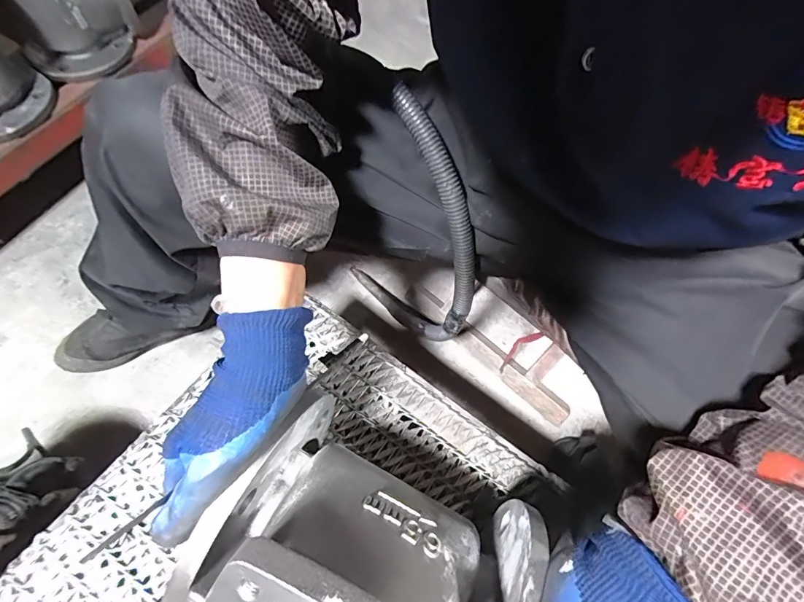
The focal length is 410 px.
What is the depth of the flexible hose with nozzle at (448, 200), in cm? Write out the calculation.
Opposite edges: (400, 82), (446, 340)
Actual span ≈ 31.8 cm
Span in the image = √((446 − 400)² + (340 − 82)²) = 262 px
Depth = focal length × actual span / span in the image = 410 × 31.8 / 262 = 49.8 cm
